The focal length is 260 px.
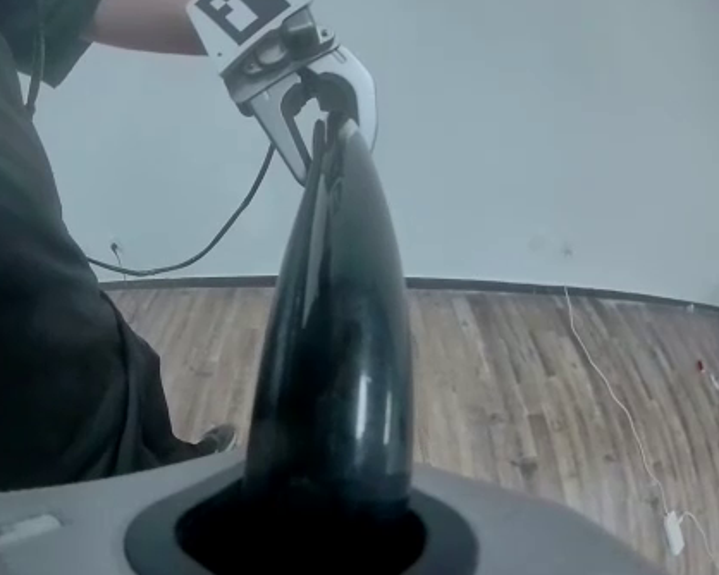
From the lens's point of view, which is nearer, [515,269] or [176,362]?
[176,362]

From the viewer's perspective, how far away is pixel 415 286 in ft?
4.780

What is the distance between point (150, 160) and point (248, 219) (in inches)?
20.24

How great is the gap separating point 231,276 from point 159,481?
56.17 inches

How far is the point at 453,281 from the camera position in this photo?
57.10 inches

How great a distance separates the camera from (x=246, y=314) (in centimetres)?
125.1

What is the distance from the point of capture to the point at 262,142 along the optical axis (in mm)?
896

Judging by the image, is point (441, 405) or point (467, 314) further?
point (467, 314)

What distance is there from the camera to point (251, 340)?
1145mm

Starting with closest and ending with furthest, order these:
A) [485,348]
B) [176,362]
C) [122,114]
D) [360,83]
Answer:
[360,83], [122,114], [176,362], [485,348]

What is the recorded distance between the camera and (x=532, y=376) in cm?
113.8

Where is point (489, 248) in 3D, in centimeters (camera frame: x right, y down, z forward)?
(66.3, -20.2, 130.7)

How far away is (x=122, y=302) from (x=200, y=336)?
27.90 inches

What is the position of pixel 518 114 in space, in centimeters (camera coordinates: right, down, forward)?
(61.5, -65.0, 85.8)

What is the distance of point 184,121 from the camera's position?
783 millimetres

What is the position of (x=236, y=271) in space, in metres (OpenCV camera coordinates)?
(-0.658, -0.099, 1.301)

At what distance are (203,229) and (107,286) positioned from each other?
0.961 metres

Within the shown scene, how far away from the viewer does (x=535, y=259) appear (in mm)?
1357

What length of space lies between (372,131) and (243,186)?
983 mm

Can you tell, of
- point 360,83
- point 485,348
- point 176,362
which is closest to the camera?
point 360,83

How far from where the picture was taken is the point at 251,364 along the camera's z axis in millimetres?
1058

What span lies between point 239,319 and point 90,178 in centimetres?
106.1

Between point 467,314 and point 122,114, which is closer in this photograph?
point 122,114
